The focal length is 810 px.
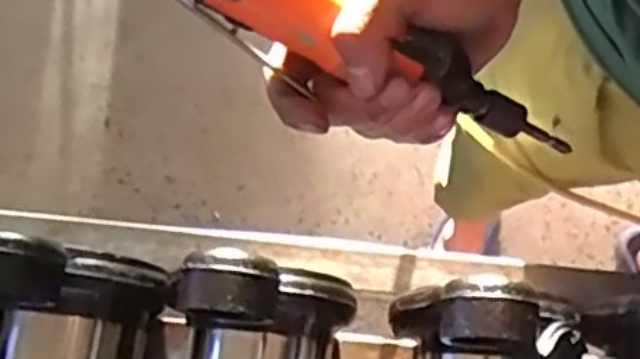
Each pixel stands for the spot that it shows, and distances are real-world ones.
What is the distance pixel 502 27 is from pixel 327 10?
0.092 meters

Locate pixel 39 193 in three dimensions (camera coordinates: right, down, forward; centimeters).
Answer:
(-49.5, 2.6, 150.8)

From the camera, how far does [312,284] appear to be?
1.667 ft

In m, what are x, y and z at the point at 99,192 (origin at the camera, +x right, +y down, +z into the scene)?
(-0.409, 0.025, 1.576)

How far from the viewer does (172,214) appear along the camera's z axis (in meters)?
1.524

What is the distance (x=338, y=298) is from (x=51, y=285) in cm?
17.4

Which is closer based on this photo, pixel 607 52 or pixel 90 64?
pixel 607 52

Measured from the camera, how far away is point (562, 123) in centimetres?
63.9

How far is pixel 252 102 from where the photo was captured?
5.430 ft

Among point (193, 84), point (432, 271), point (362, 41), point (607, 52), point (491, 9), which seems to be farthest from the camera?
point (193, 84)

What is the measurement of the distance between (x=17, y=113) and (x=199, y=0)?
1370mm

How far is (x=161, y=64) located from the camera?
148.6cm

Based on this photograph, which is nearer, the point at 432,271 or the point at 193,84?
the point at 432,271

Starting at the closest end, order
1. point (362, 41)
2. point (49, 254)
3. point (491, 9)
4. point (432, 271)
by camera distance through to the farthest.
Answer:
point (362, 41) → point (491, 9) → point (49, 254) → point (432, 271)

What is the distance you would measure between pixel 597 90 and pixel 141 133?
1.116 metres

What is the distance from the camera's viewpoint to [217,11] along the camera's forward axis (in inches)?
13.67

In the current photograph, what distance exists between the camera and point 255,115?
1670mm

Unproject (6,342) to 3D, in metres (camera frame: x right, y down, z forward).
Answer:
(-0.196, 0.104, 0.534)

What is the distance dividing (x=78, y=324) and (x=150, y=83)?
3.359ft

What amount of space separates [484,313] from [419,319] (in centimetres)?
7.1

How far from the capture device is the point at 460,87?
37.4cm

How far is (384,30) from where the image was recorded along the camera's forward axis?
0.331 m
